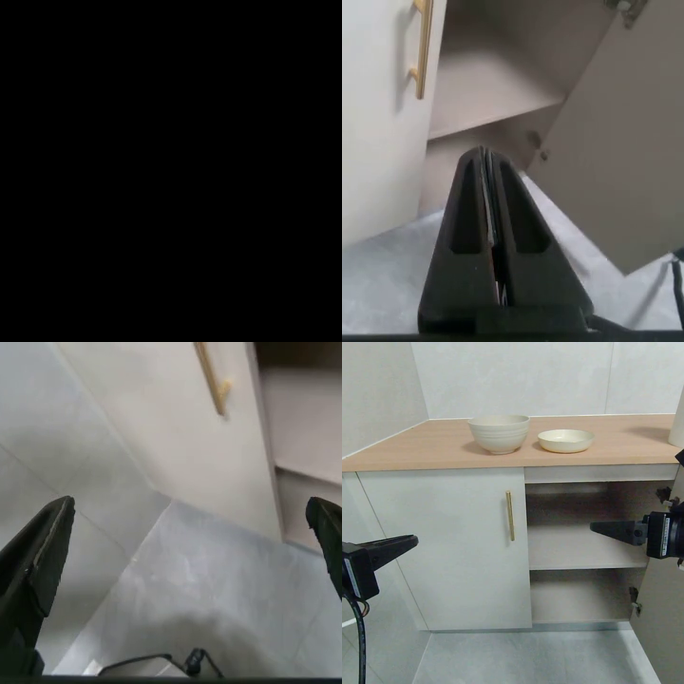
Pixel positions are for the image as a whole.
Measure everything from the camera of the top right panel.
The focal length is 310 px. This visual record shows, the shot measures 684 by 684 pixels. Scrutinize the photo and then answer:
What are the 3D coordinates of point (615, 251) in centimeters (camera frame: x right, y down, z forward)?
(27.6, 22.2, 90.2)

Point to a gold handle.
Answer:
(420, 47)

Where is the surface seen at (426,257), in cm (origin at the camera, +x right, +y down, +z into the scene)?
(-25.1, 25.2, 87.2)

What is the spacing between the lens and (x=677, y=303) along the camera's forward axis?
42.23 inches

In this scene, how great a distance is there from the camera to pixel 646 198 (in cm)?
76.4

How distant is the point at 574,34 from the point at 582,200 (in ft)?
1.41

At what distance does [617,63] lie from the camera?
2.260ft

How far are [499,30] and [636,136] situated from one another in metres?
0.48

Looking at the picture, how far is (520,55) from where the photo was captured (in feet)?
2.80

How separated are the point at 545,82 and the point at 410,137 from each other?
0.44 m

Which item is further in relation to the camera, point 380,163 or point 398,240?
point 398,240

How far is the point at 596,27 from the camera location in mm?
696

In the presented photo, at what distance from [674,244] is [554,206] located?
1.279ft

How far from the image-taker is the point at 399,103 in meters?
0.44

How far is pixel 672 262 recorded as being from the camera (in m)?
1.15

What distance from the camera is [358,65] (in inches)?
13.71

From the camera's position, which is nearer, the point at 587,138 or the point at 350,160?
the point at 350,160

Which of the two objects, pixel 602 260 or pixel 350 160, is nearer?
pixel 350 160
